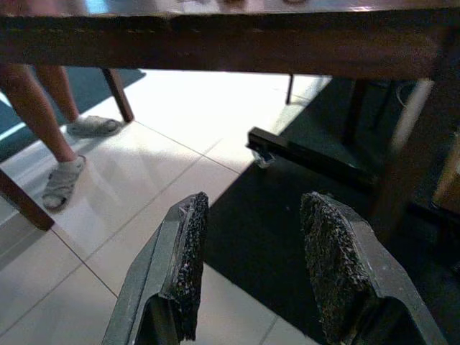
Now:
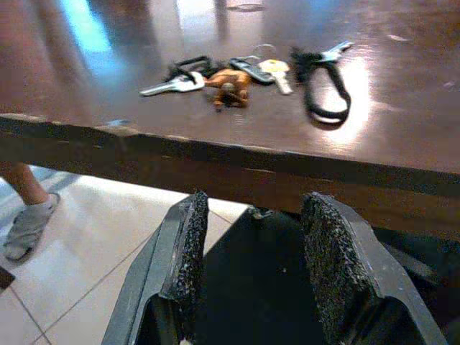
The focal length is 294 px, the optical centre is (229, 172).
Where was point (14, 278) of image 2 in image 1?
[53, 222]
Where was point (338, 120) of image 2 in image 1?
out of view
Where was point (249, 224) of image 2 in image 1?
[255, 173]
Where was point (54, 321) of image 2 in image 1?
[91, 253]
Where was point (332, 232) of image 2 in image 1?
on the gripper
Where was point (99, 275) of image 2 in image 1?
[126, 218]
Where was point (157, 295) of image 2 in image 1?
on the gripper
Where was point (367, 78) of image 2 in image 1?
out of view
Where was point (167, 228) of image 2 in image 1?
on the gripper
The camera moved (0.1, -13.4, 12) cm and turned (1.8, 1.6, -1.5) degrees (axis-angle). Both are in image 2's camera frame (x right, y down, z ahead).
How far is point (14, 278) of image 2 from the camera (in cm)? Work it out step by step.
In image 1: (53, 222)
Lens distortion: small
With the camera's turn undone = (53, 222) rotated by (-1.8, -1.6, 1.5) degrees = (39, 228)
Disparity in y = 228 - 278 = -50 px
Pixels from centre = 228 - 172 = 56 px
Depth = (focal length * move down - pixels from centre * move ahead) / disparity = (294 * (-13.4) - 56 * 12) / (-50) = (-3939.6 - 672) / (-50) = -4611.6 / (-50) = 92.2 cm
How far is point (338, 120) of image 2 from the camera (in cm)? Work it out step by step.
In image 1: out of view, so can't triangulate
Depth: about 18.1 cm
